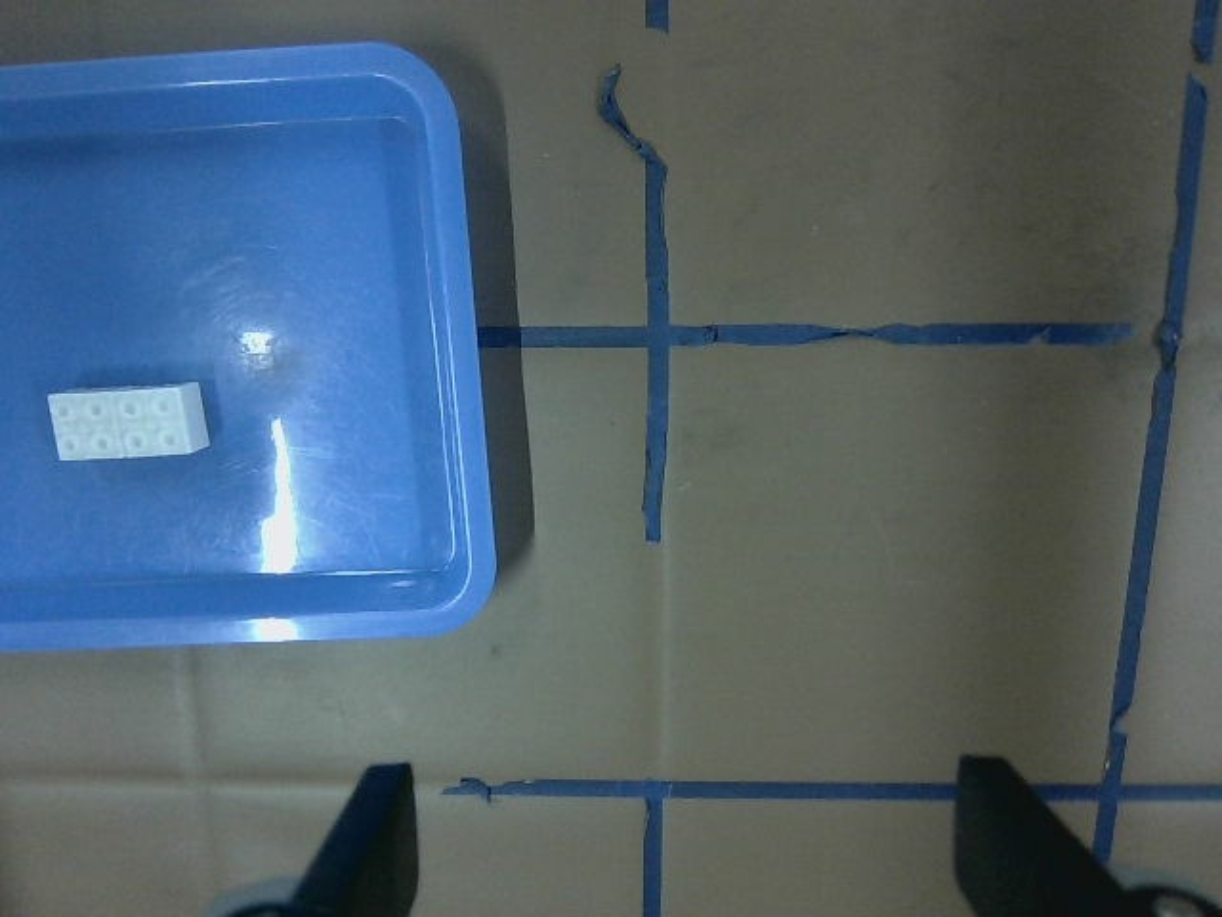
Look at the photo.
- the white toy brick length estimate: 2.7 inches
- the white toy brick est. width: 1.2 inches
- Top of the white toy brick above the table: 0.9 inches
